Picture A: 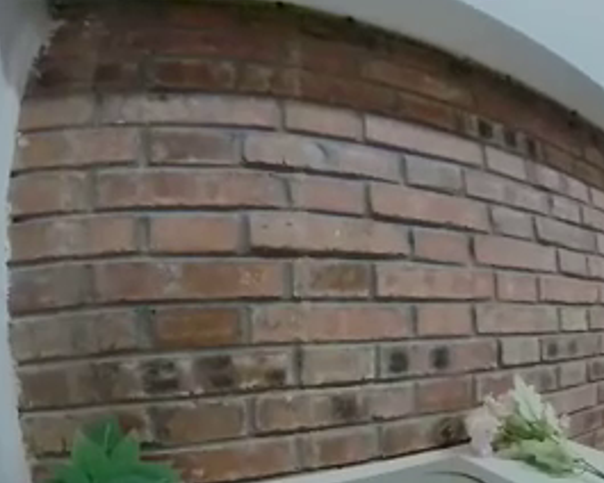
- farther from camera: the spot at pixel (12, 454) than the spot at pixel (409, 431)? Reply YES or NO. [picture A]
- NO.
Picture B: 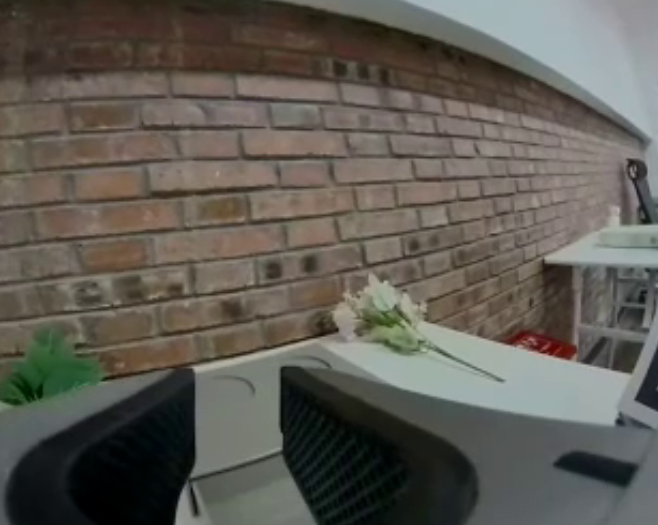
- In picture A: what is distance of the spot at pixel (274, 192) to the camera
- About 47.2 cm.
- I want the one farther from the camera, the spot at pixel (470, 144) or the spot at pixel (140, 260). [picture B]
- The spot at pixel (470, 144).
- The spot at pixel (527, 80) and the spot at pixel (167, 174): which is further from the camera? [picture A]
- The spot at pixel (527, 80).
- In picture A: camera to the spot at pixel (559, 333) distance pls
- About 58.3 cm.
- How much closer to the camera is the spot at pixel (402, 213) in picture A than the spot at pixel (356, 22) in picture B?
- 15.6 cm.
